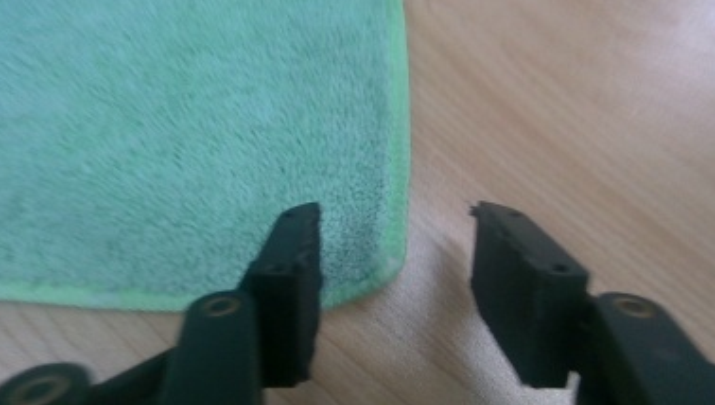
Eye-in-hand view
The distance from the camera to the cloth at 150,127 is 11.2 cm.
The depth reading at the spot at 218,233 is 10.0 cm.
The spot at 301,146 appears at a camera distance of 11.2 cm.
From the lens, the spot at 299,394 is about 10.7 cm away.
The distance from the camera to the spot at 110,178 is 10.3 cm.
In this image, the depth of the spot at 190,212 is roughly 10.1 cm.
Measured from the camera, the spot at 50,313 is 11.2 cm away.
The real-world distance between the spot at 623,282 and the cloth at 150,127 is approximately 14.0 cm.
